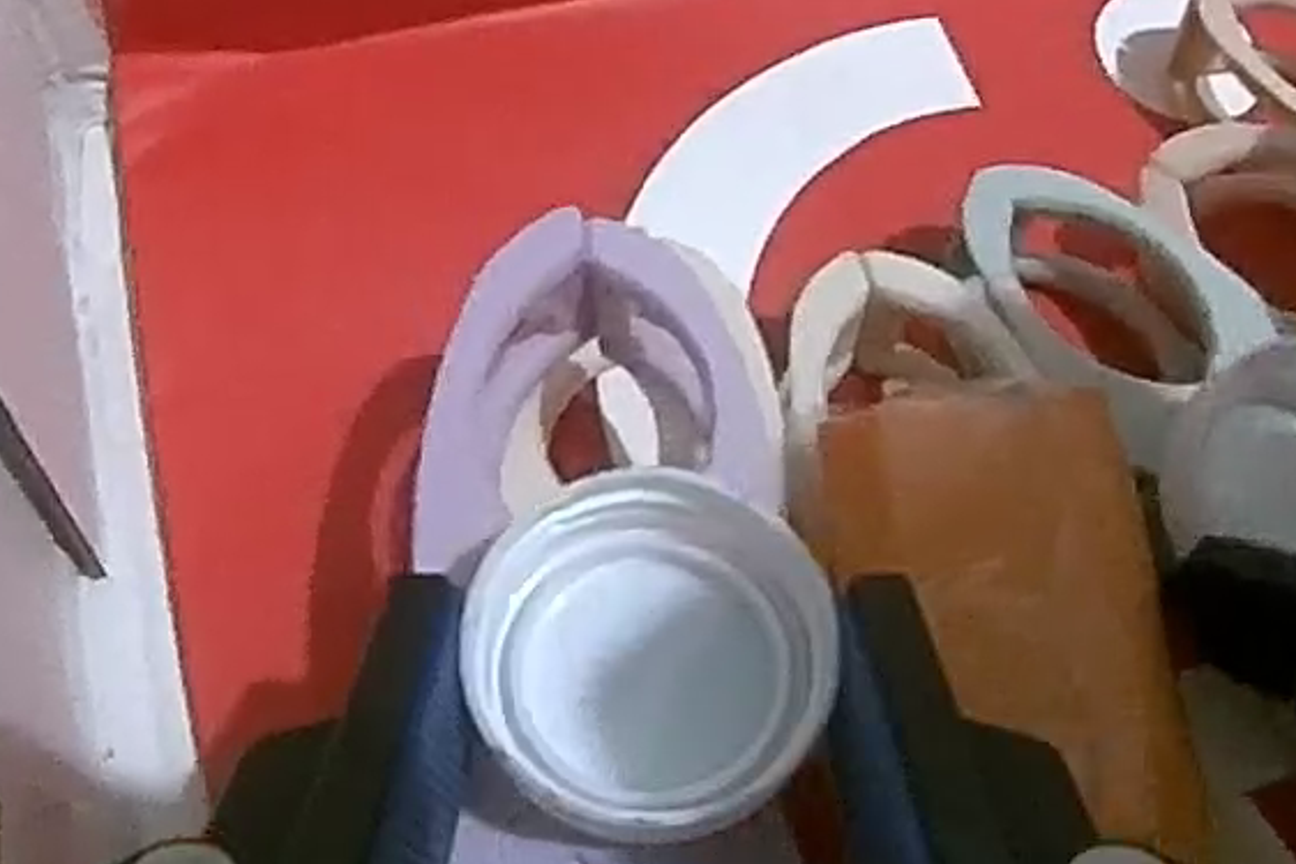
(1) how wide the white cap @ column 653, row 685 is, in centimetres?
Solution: approximately 3.3 centimetres
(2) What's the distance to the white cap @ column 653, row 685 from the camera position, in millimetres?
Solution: approximately 118 millimetres
